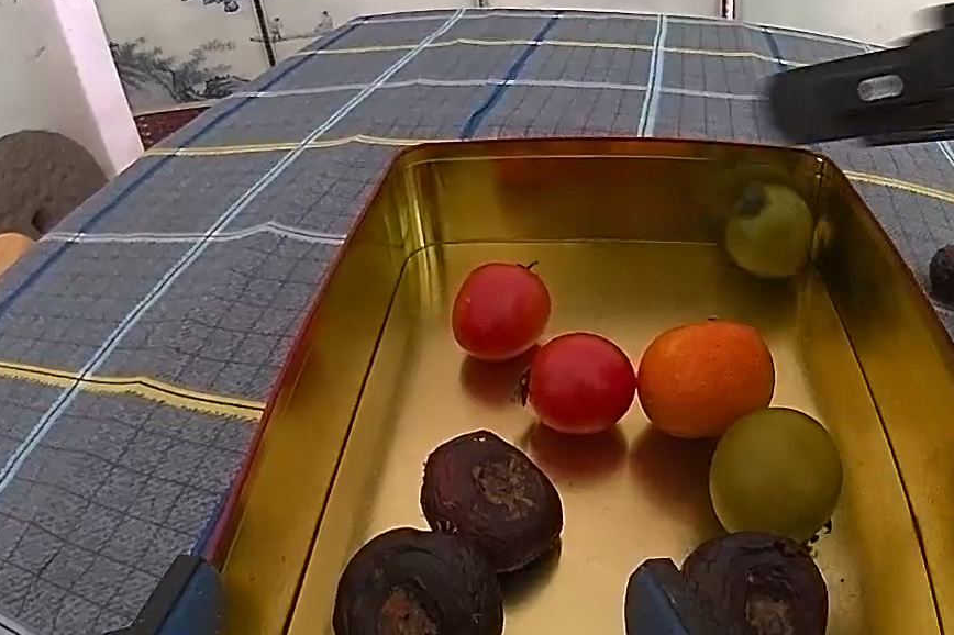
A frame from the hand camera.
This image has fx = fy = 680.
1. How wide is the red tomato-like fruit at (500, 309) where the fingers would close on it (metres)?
Around 0.030 metres across.
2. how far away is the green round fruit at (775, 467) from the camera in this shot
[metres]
Looks like 0.147 metres.
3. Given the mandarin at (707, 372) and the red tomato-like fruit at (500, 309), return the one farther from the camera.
I think the red tomato-like fruit.
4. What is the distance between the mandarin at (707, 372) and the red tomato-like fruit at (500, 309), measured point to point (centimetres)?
My estimate is 7.1 centimetres.
